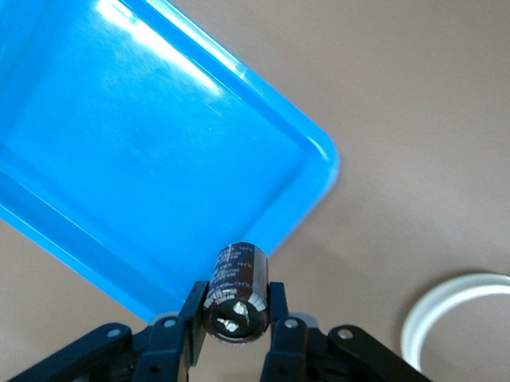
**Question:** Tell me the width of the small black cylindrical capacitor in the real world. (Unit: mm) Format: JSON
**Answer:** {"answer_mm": 26}

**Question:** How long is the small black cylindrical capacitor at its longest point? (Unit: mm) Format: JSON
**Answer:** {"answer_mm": 53}

